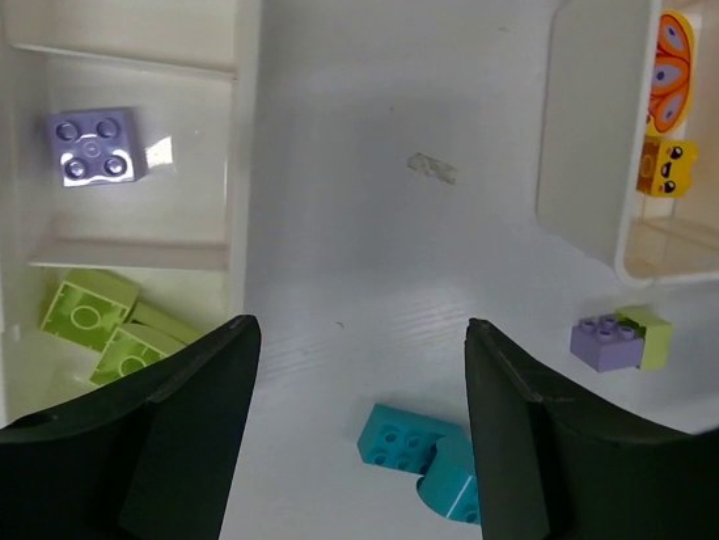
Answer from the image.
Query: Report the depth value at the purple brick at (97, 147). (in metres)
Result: 0.228 m
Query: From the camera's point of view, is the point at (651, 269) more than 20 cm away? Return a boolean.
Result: True
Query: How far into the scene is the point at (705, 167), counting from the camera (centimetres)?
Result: 30.0 cm
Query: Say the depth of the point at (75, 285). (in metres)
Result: 0.237 m
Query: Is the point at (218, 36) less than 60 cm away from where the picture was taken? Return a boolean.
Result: True
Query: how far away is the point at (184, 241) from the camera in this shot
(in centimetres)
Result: 26.8 cm
